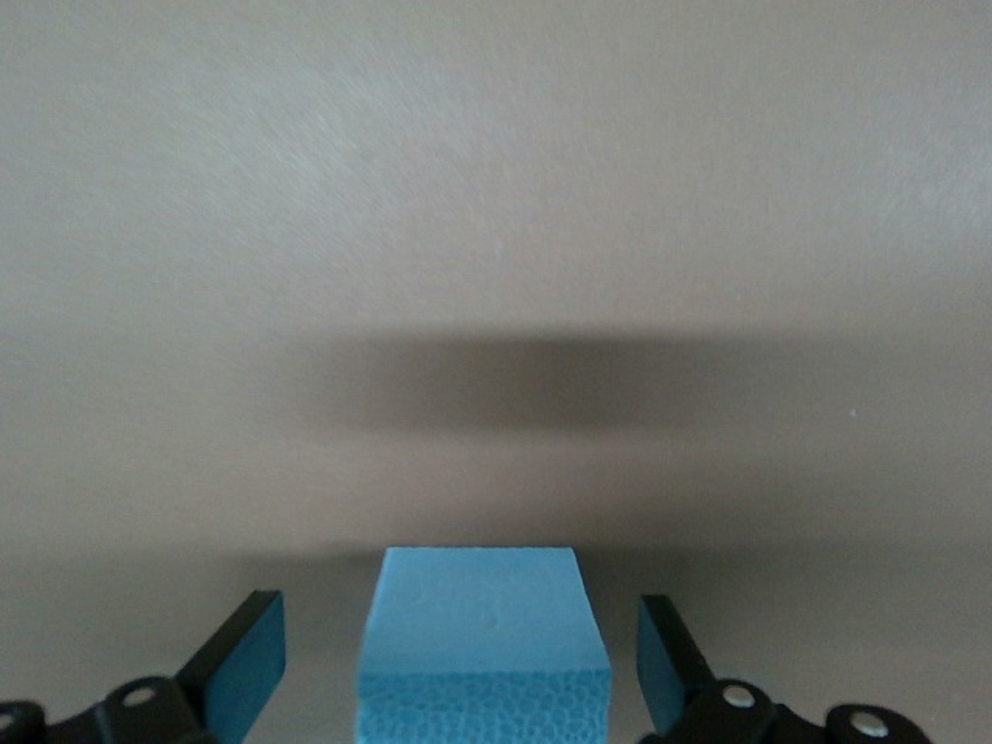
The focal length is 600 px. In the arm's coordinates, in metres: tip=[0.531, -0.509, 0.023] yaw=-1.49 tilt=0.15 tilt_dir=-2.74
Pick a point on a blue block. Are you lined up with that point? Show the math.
Blue block: at (479, 639)
Going straight down, the gripper lands at: (463, 605)
Gap right in the picture ≈ 0.004 m
Gap up in the picture ≈ 0.005 m, ignoring height (the point only appears below the landing spot because of the viewpoint)
Picture right, in the arm's axes = (cos(yaw), sin(yaw)) = (cos(-1.49), sin(-1.49)) = (0.081, -0.997)
Picture up, in the arm's axes = (-sin(yaw), cos(yaw)) = (0.997, 0.081)
Move = gap right × picture right + gap up × picture up = 0.004 × (0.081, -0.997) + 0.005 × (0.997, 0.081) = (0.005, -0.004) m
Goal = tip + move = (0.531, -0.509) + (0.005, -0.004) = (0.536, -0.513) m
Length of the move = √(0.005² + (-0.004)²) = 0.006 m
Lined up (within 0.02 m)? 0.006 < 0.02, so yes
